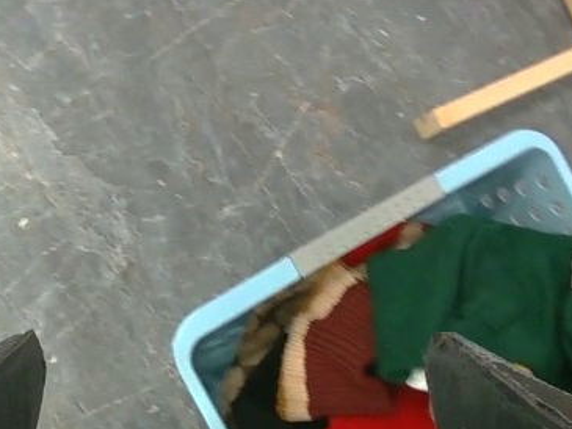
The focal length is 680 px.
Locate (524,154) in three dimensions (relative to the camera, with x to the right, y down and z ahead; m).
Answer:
(0.114, -0.028, 0.337)

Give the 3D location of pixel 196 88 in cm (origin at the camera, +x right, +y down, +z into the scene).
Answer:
(-5.0, -7.0, 38.2)

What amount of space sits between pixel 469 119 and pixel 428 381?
30.0 centimetres

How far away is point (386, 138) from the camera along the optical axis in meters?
0.41

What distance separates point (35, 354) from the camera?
5.56 inches

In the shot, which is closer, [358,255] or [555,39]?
[358,255]

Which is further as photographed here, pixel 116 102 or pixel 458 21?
pixel 458 21

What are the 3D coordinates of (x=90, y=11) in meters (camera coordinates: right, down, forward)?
(-0.107, -0.110, 0.373)

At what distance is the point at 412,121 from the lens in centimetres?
41.5

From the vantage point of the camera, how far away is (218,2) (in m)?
0.39

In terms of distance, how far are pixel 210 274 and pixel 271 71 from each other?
12.2cm

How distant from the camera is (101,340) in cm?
34.5

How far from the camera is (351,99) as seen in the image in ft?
1.33

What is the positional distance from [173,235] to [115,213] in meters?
0.03

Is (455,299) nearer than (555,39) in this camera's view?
Yes

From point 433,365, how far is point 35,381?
0.09 m

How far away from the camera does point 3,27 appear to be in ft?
1.18

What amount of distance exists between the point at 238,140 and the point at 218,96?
0.03 meters

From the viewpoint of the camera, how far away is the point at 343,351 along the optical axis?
0.997 feet

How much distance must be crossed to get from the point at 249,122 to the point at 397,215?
0.12 m

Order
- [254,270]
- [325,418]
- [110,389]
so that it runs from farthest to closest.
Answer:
[254,270]
[110,389]
[325,418]

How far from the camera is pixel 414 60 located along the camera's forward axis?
1.384 feet

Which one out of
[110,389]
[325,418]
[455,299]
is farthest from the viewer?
[110,389]
